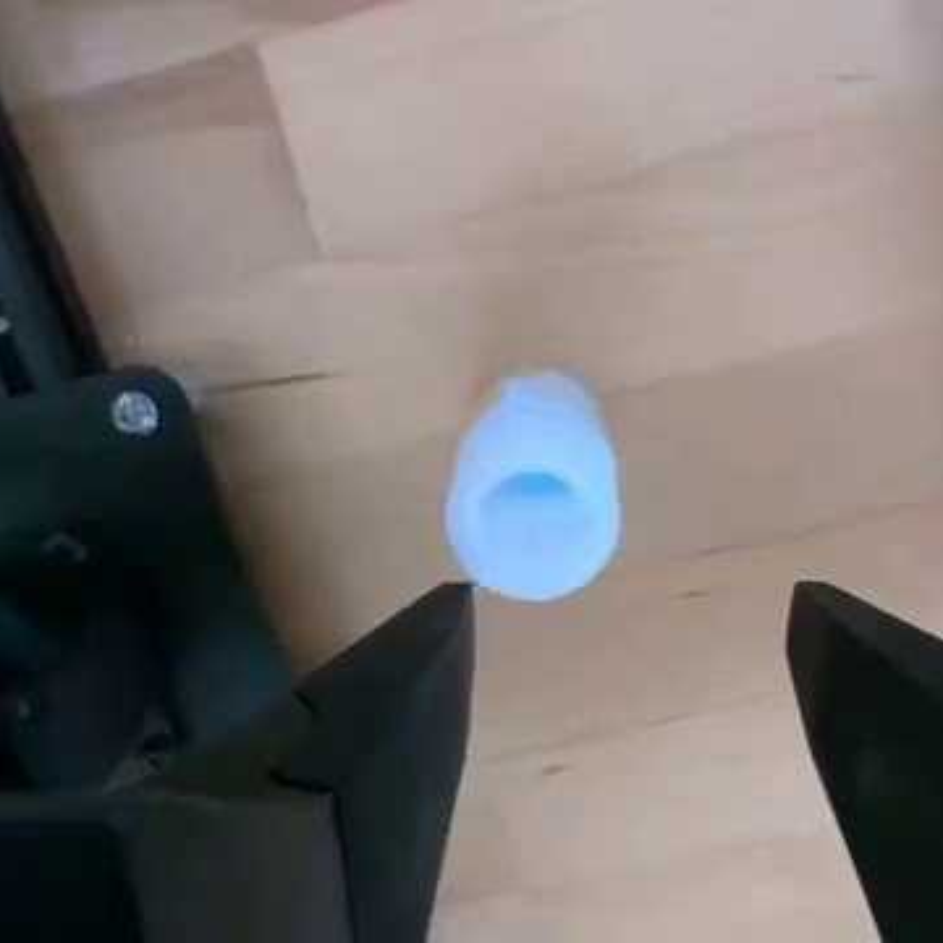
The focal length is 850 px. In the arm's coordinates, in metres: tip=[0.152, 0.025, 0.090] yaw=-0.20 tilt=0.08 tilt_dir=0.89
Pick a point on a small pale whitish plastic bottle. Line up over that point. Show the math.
Small pale whitish plastic bottle: pixel (533, 514)
Spot straight below the gripper: (598, 517)
Offset right in the image ~ -0.011 m
Offset up in the image ~ 0.001 m
Image right, in the arm's axes = (cos(yaw), sin(yaw)) = (cos(-0.20), sin(-0.20)) = (0.980, -0.199)
Image up, in the arm's axes = (-sin(yaw), cos(yaw)) = (0.199, 0.980)
Move = offset right * image right + offset up * image up = -0.011 * (0.980, -0.199) + 0.001 * (0.199, 0.980) = (-0.011, 0.003) m
Goal = tip + move = (0.152, 0.025) + (-0.011, 0.003) = (0.141, 0.028) m
Length of the move = sqrt((-0.011)**2 + 0.003**2) = 0.011 m
Lined up before the move (within 0.02 m)? 0.011 < 0.02, so yes
